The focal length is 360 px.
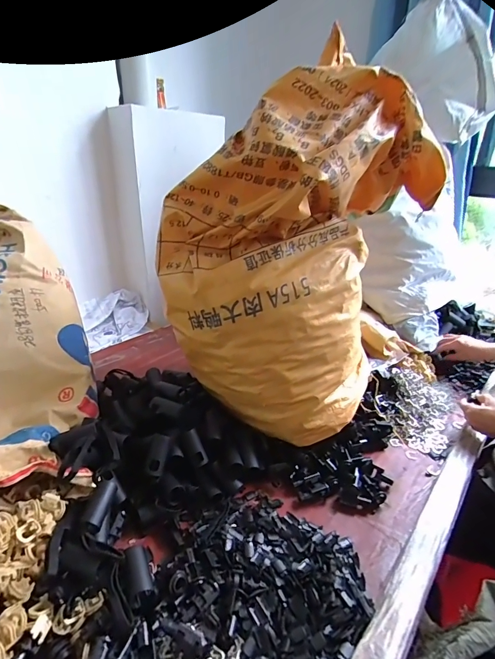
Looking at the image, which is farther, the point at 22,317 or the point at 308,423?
the point at 22,317

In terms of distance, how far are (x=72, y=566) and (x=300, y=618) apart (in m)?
0.28

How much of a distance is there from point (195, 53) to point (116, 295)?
42.50 inches

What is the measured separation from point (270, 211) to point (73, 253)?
91.0 cm

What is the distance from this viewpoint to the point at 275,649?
0.41 metres

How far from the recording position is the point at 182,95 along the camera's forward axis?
1.60 metres

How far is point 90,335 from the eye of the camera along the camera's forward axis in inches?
45.95

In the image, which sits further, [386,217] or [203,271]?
[386,217]

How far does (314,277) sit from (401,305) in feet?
1.76

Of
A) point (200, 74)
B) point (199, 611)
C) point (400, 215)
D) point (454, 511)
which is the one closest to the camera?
point (199, 611)

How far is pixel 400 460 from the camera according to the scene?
2.318 ft

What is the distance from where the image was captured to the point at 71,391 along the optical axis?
26.18 inches

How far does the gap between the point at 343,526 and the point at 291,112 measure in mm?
640

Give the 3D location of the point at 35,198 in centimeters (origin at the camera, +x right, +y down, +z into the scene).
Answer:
(-63.4, -39.3, 107.4)

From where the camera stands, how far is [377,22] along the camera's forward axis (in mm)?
1318

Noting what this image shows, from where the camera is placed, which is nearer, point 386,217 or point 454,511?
point 454,511

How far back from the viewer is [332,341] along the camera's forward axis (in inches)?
24.73

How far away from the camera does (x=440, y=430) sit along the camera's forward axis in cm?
78.7

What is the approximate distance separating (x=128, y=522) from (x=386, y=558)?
0.38 meters

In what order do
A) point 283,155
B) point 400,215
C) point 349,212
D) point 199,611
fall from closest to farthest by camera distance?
point 199,611 < point 283,155 < point 349,212 < point 400,215

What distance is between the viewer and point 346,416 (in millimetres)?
663

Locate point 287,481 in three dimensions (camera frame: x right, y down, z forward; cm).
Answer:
(6.9, 26.5, 62.2)

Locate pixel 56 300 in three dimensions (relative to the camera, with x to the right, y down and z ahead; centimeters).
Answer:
(-40.3, -6.2, 75.8)
